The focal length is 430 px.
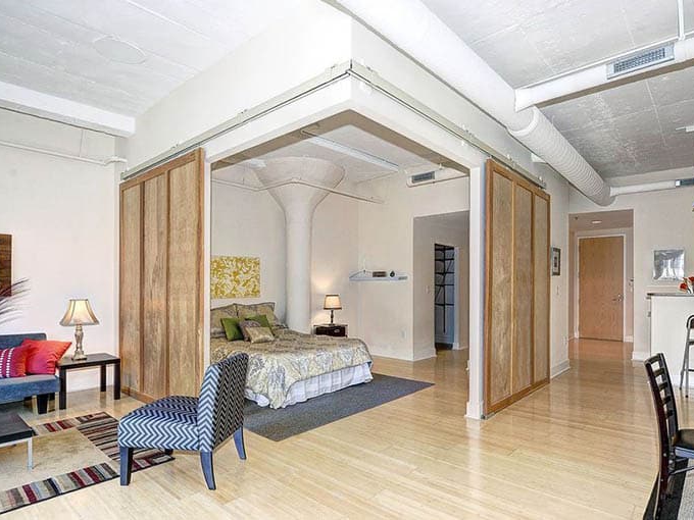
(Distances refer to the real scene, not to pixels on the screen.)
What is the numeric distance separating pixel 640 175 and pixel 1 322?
933 cm

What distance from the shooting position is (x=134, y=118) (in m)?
5.33

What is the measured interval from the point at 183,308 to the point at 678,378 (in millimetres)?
6247

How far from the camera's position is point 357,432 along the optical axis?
3913mm

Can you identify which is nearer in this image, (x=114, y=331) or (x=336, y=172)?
(x=114, y=331)

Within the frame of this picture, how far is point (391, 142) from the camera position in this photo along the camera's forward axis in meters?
5.85

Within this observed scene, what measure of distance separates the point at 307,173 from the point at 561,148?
353 centimetres

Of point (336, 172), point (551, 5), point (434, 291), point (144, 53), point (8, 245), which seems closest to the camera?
point (551, 5)

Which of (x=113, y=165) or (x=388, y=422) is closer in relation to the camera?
(x=388, y=422)

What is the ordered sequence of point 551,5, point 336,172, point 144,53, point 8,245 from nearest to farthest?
point 551,5, point 144,53, point 8,245, point 336,172

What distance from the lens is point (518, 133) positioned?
4083 millimetres

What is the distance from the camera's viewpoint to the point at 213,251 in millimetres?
6556

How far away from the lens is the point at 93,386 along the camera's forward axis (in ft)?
18.3

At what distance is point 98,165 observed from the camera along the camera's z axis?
5.66m

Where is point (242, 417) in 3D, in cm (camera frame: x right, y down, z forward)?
(-80, 122, 336)

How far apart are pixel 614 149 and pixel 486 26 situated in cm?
383

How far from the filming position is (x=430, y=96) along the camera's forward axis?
362 cm

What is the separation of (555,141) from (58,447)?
5.43 metres

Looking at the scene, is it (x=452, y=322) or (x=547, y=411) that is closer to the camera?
(x=547, y=411)

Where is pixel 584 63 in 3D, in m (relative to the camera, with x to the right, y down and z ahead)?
(2.02, -1.67, 3.64)

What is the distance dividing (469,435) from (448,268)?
554 centimetres

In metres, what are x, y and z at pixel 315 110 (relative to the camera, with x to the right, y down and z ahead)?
(-0.22, -1.05, 3.04)

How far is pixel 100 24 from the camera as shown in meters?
3.45
